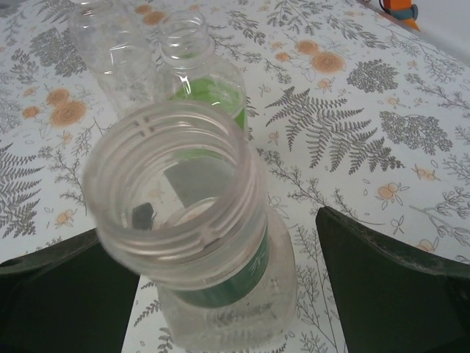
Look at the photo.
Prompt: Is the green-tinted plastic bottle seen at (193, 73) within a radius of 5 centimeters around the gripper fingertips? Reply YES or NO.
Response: NO

